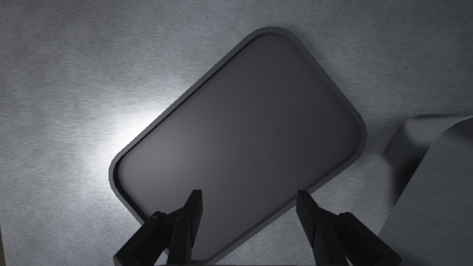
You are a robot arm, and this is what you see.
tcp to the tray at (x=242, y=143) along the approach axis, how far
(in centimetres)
About 10.6 cm, forward only.
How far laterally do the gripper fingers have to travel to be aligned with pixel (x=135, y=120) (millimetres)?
142 mm left, more or less.
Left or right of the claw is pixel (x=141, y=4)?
Easy: left.
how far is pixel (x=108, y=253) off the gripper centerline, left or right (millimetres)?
It comes to 193 mm left.
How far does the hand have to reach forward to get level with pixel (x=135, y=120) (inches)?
About 4.9 in.
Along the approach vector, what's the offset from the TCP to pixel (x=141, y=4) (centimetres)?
About 15.1 cm, forward only.
